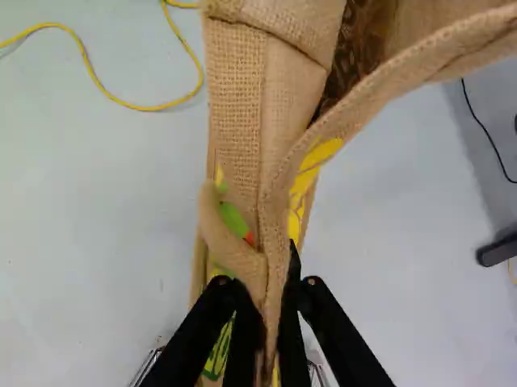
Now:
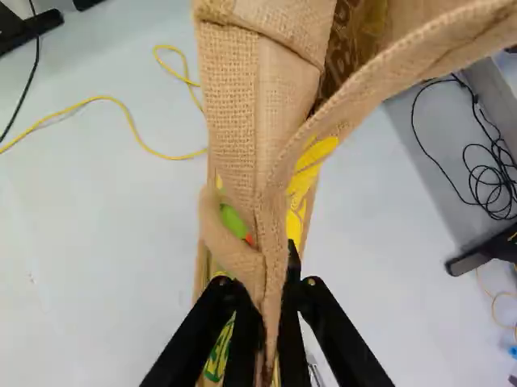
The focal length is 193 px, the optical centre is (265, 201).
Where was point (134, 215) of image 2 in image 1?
[97, 185]
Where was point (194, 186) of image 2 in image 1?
[173, 148]
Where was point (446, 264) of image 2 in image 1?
[477, 252]
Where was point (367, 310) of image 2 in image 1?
[381, 303]
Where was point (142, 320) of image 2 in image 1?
[117, 309]
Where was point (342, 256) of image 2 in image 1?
[358, 241]
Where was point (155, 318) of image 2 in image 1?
[132, 308]
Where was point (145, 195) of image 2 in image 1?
[110, 158]
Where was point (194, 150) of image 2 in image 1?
[171, 98]
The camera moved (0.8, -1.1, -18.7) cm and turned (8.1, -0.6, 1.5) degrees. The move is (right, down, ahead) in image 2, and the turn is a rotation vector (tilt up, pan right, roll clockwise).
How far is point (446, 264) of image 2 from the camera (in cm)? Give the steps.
Same point in image 1: (477, 252)
Lens distortion: too large to triangulate
Depth: about 88.0 cm
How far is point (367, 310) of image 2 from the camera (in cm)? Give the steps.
Same point in image 1: (381, 303)
Lens distortion: small
Without the rotation = (381, 303) rotated by (-8.1, 0.6, -1.5) degrees = (398, 338)
Parallax in x = 398 - 367 = 31 px
Pixels from centre = 398 - 265 = 133 px
Depth = (focal length * move right - pixels from centre * move ahead) / parallax = (193 * 0.8 - 133 * (-18.7)) / 31 = (154.4 - (-2487.1)) / 31 = 2641.5 / 31 = 85.2 cm
